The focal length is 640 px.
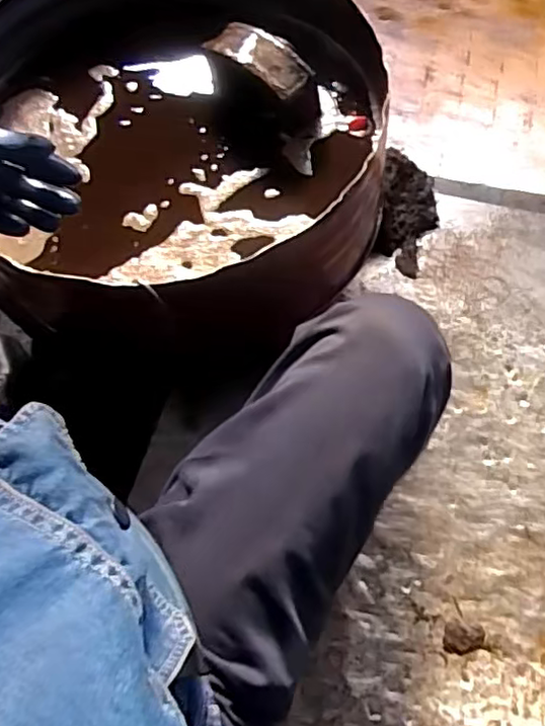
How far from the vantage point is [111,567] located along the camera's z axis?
288mm

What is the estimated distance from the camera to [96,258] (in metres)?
0.82

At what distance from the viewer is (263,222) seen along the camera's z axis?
2.669 feet

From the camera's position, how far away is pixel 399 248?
3.599ft

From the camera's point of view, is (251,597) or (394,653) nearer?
(251,597)

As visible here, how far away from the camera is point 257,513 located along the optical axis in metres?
0.49

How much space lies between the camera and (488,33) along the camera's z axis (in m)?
1.38

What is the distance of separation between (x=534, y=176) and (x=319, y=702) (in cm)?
95.9

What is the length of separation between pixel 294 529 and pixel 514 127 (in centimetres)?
106.8

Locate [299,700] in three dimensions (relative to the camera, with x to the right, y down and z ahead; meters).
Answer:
(0.039, 0.436, 0.883)

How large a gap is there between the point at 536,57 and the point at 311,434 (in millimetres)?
1251

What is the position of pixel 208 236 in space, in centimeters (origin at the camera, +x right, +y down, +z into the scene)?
(-8.1, -16.3, 81.6)

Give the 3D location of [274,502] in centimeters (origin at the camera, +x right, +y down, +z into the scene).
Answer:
(0.3, 10.2, 48.8)

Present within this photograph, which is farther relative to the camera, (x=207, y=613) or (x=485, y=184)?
(x=485, y=184)

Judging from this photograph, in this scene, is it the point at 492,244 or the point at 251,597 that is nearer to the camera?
the point at 251,597

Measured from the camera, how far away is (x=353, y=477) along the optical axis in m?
0.48

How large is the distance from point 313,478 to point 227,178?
19.90 inches

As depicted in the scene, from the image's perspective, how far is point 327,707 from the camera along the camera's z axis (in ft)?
2.85

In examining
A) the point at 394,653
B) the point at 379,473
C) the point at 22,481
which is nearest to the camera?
the point at 22,481

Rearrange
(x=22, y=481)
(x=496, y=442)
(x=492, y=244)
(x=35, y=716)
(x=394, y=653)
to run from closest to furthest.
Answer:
(x=35, y=716) < (x=22, y=481) < (x=394, y=653) < (x=496, y=442) < (x=492, y=244)

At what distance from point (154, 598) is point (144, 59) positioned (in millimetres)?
891

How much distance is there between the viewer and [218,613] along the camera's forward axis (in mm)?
480

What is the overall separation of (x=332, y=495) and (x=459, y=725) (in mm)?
544
